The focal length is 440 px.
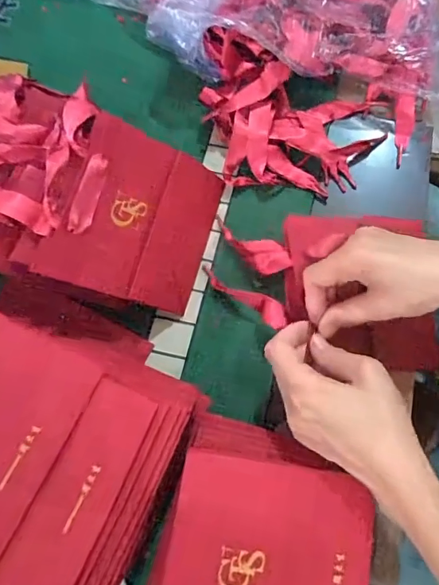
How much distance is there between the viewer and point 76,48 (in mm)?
501

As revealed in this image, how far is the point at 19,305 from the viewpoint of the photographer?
0.43 meters

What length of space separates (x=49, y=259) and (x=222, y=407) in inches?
7.47

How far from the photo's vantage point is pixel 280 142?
427 mm

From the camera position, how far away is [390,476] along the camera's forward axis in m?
0.28

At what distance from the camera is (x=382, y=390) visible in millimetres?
304

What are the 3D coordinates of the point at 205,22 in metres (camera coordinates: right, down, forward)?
(-0.013, -0.253, 0.385)

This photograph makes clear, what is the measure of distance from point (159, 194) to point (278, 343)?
0.565ft

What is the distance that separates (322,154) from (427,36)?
0.15 meters

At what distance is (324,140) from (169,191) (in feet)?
0.53

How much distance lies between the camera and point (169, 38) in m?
0.42

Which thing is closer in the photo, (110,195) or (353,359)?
(353,359)

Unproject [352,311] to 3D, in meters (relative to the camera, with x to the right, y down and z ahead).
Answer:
(0.105, 0.012, 0.339)

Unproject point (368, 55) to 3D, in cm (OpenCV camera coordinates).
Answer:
(15.4, -24.7, 40.8)

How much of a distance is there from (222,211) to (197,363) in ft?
0.48

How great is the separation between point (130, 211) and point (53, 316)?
11.7 cm

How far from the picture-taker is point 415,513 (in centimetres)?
27.8

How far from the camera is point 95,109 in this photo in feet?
1.24

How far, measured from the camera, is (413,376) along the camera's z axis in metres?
0.50

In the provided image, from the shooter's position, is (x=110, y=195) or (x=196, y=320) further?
(x=196, y=320)
